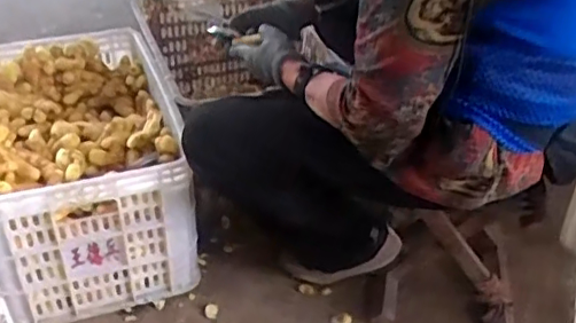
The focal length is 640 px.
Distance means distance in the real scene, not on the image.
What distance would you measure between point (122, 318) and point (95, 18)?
1043mm

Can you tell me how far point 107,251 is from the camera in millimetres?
1017

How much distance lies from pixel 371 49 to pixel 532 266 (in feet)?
1.69

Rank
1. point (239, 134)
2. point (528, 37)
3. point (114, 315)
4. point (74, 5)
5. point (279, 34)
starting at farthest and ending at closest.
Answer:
1. point (74, 5)
2. point (114, 315)
3. point (279, 34)
4. point (239, 134)
5. point (528, 37)

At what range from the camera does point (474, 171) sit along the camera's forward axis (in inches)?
32.38

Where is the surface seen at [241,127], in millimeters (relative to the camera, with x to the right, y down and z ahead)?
(-63, -46, 866)

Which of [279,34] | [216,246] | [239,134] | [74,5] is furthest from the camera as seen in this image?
[74,5]

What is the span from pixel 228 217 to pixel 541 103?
644mm

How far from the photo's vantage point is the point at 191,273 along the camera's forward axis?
1.11m

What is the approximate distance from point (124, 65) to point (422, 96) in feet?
2.24

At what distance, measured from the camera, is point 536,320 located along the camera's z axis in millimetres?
1023

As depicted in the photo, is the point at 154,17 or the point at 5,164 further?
the point at 154,17

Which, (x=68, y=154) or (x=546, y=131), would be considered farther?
(x=68, y=154)

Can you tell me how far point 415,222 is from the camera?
107.5 centimetres

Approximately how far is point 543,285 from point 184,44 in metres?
0.85

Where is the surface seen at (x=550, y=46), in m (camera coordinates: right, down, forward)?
(0.310, -0.136, 0.761)

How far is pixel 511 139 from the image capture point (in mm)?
826

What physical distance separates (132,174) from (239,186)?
0.526ft

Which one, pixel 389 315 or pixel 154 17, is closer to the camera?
pixel 389 315

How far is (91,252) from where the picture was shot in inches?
39.68

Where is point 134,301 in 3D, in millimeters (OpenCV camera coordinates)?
(-262, 240, 1084)

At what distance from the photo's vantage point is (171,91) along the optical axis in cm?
109.5

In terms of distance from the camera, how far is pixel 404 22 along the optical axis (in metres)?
0.76
